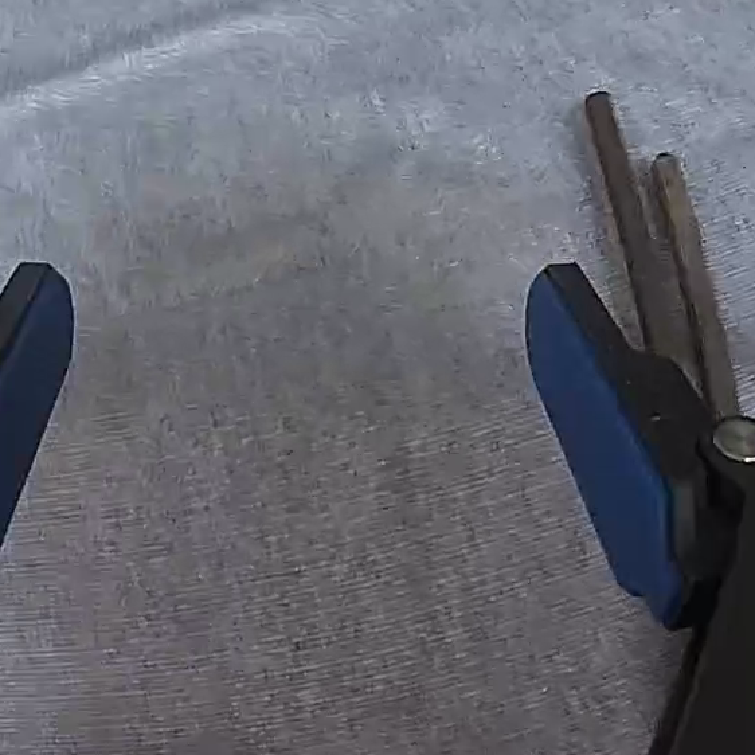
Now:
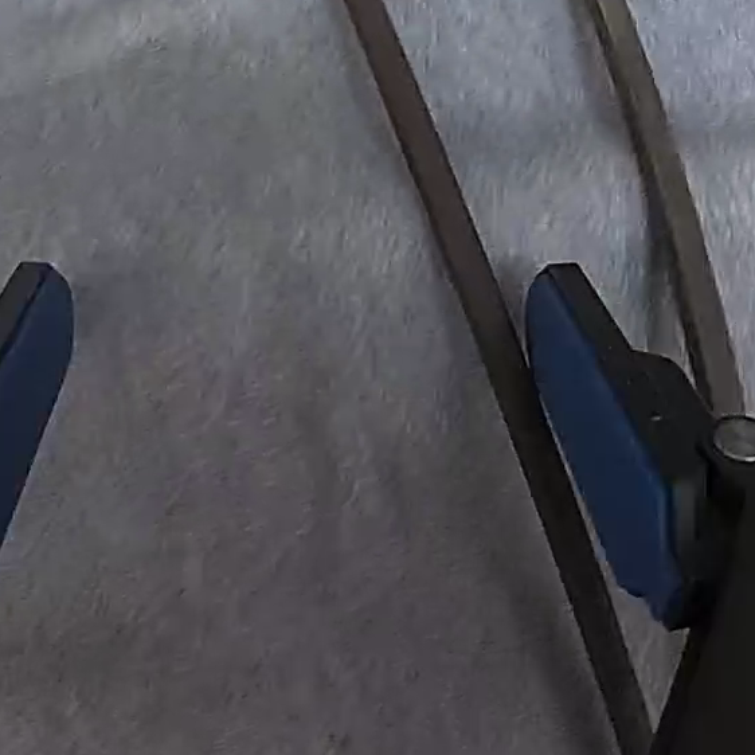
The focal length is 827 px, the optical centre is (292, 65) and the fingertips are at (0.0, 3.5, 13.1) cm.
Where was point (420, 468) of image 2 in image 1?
[502, 624]
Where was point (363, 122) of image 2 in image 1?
[476, 344]
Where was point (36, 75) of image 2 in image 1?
[202, 287]
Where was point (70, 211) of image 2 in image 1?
[230, 409]
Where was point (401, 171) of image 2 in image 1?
[503, 386]
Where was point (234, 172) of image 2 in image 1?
[369, 384]
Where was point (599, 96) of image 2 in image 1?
[673, 322]
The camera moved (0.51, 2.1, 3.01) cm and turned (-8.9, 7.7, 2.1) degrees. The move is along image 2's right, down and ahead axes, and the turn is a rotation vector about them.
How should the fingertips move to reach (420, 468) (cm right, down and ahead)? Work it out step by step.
In image 1: (502, 624)
Lens distortion: too large to triangulate
Estimated depth ~ 11.6 cm
Right of the camera ~ 2.0 cm
Down from the camera ~ 6.2 cm
Offset = (right, down, depth) - fingertips = (2.0, 6.2, 11.6) - (0.0, 3.5, 13.1) = (2.0, 2.7, -1.5) cm
Is that point where the fingertips would close? no
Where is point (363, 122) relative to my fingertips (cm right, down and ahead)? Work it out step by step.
In image 1: (476, 344)
Lens distortion: too large to triangulate
Estimated depth ~ 14.6 cm
Right of the camera = (x - centre x) * depth / focal length = (363 - 292) * 14.6 / 827 = 1.3 cm
Down from the camera = (y - centre y) * depth / focal length = (122 - 65) * 14.6 / 827 = 1.0 cm
Offset = (right, down, depth) - fingertips = (1.3, 1.0, 14.6) - (0.0, 3.5, 13.1) = (1.3, -2.5, 1.5) cm
Is that point where the fingertips would close? no
